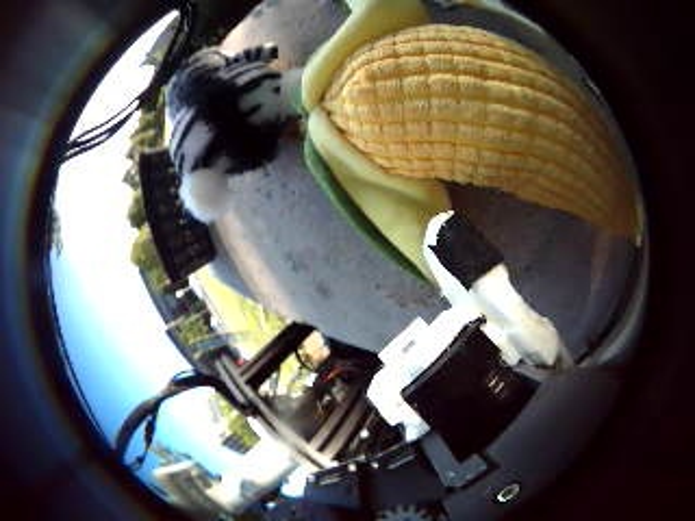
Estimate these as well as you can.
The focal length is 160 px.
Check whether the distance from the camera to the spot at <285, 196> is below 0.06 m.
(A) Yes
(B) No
B
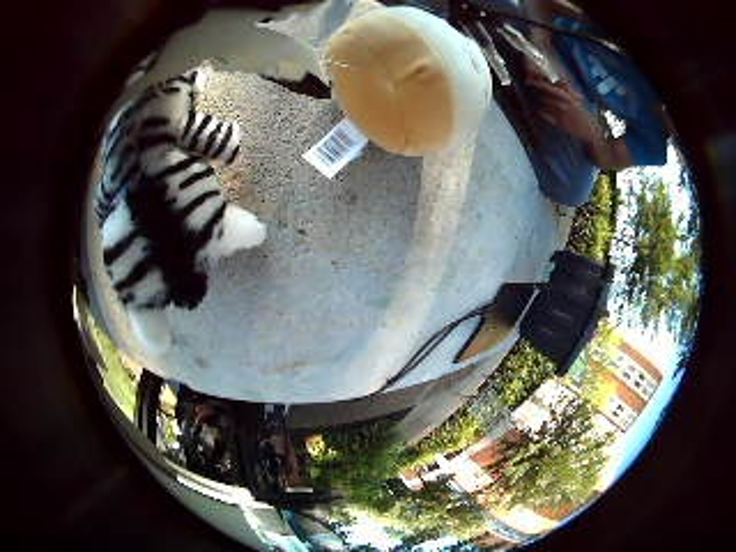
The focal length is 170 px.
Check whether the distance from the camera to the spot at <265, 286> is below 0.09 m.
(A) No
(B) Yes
A
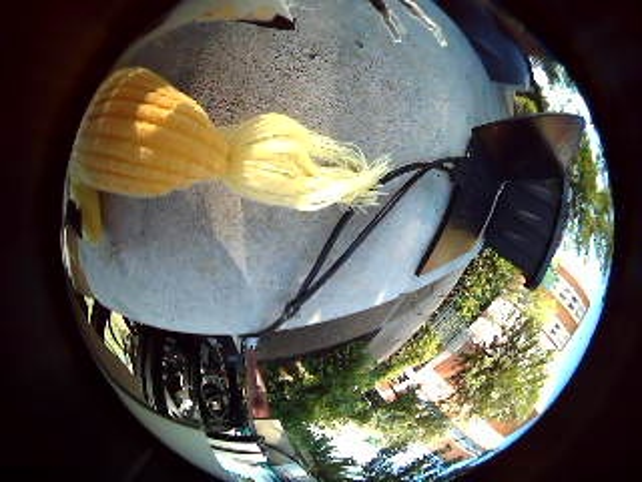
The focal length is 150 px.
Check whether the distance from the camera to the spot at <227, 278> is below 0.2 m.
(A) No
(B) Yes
B
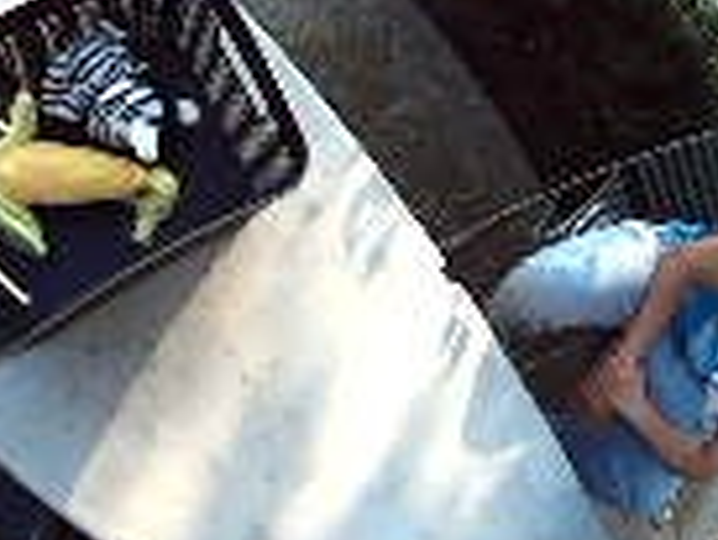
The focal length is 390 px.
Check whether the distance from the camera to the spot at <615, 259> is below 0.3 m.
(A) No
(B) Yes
A
